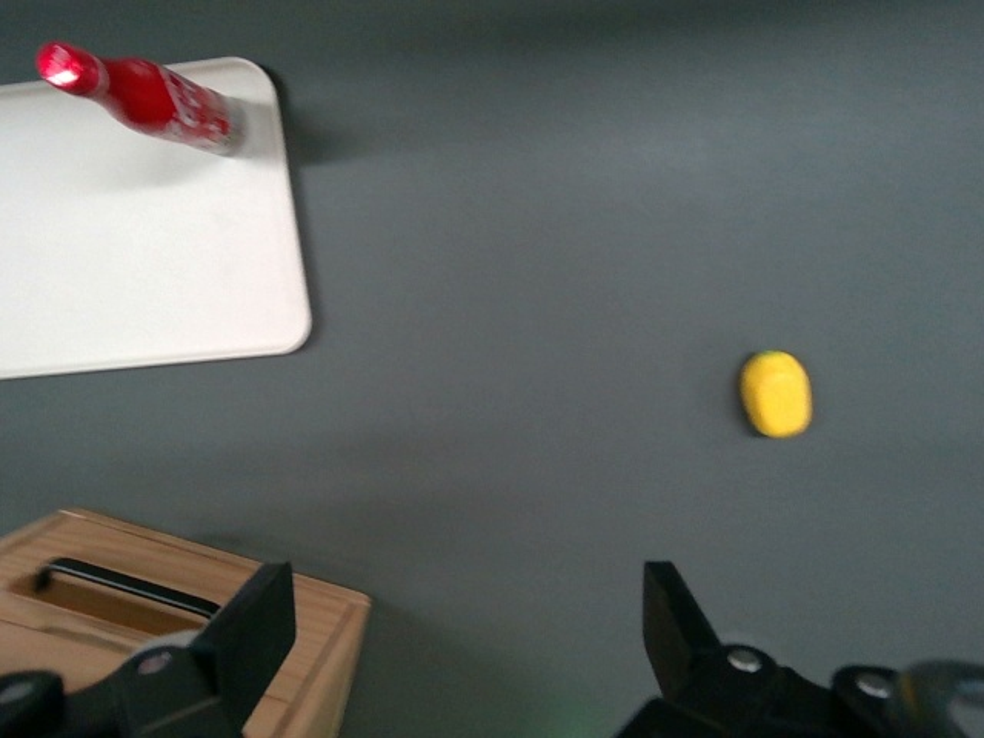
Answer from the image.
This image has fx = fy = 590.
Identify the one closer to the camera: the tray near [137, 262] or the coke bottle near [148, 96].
It's the coke bottle.
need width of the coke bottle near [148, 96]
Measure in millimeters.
I'd say 49mm.
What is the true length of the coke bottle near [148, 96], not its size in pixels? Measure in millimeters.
Roughly 156mm at its longest.
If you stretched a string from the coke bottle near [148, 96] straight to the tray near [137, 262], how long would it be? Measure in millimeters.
Approximately 207mm.
